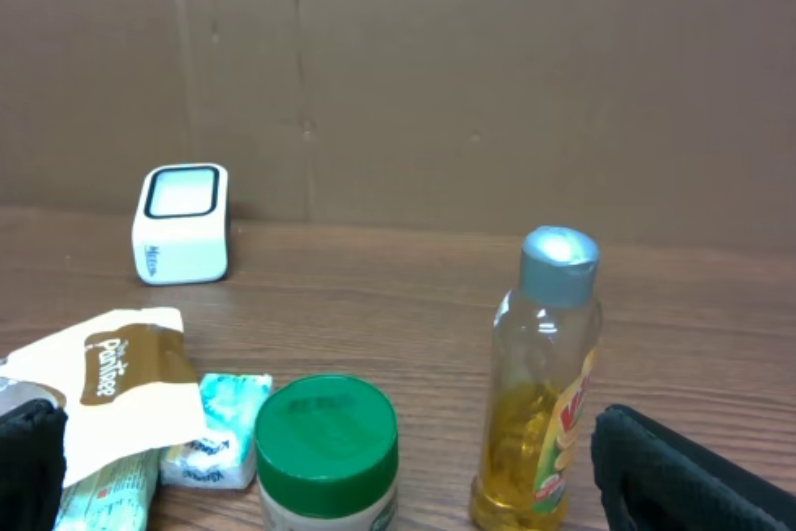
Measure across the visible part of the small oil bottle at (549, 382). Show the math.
Physical size ≈ 4.0 cm
Edge pixels: (492, 374), (585, 387)
Apparent size = √((585 - 492)² + (387 - 374)²) = 94 px
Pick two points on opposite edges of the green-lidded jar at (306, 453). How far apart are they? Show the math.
Physical size ≈ 5.9 cm
Edge pixels: (257, 453), (397, 453)
Apparent size = 397 - 257 = 140 px
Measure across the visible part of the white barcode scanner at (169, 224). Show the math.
Physical size ≈ 9.1 cm
Edge pixels: (134, 224), (228, 224)
Apparent size = 228 - 134 = 94 px
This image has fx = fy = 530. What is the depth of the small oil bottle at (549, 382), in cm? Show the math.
Distance = focal length · physical size / apparent size = 530 · 4.0 / 94 = 22.6 cm
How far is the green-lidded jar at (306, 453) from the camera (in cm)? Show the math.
Distance = focal length · physical size / apparent size = 530 · 5.9 / 140 = 22.3 cm
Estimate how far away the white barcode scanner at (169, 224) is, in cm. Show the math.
Distance = focal length · physical size / apparent size = 530 · 9.1 / 94 = 51.3 cm
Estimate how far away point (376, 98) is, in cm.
57.8
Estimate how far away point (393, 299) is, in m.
0.490
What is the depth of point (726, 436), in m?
0.330
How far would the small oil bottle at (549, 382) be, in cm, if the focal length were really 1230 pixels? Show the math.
Distance = focal length · physical size / apparent size = 1230 · 4.0 / 94 = 52.3 cm
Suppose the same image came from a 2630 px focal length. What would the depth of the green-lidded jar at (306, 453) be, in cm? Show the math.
Distance = focal length · physical size / apparent size = 2630 · 5.9 / 140 = 110.8 cm
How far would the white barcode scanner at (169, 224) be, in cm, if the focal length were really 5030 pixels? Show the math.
Distance = focal length · physical size / apparent size = 5030 · 9.1 / 94 = 486.9 cm
